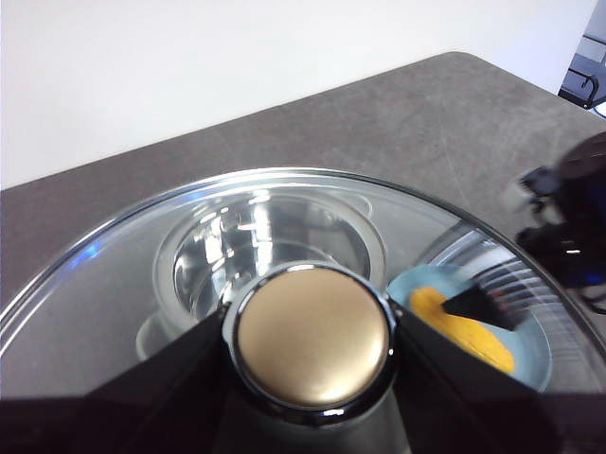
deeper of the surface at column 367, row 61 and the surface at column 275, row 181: The surface at column 367, row 61.
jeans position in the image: Not in this picture.
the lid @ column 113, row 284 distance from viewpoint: 0.17 m.
